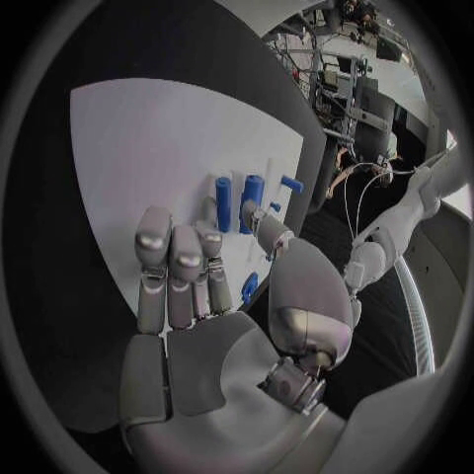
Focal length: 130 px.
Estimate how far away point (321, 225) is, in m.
2.169
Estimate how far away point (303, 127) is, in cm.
24.4
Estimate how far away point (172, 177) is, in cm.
10.0
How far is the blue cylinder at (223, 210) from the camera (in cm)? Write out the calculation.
True size ≈ 5.3 cm
Opposite edges: (222, 177), (225, 231)
Apparent size = √((225 − 222)² + (231 − 177)²) = 54 px
Distance from the camera = focal length × true size ÷ apparent size = 130 × 5.3 ÷ 54 = 12.8 cm
